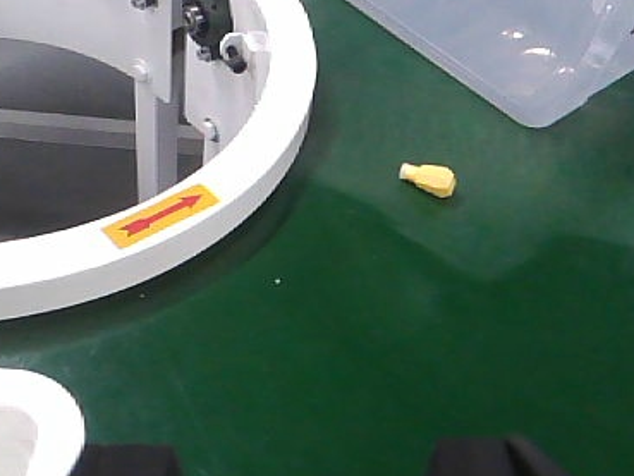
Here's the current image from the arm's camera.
the point at (x=323, y=200) distance from viewpoint (centimeters) ... 67.2
measured depth of the point at (x=622, y=124) (centimeters) ... 77.8
measured depth of the point at (x=353, y=71) (centimeters) ... 79.2
the point at (x=162, y=4)-the point at (x=437, y=366) closer to camera ... point at (x=437, y=366)
the point at (x=64, y=14) camera range (centimeters) ... 103.3
the point at (x=335, y=270) depth from viewpoint (centimeters) ... 62.3
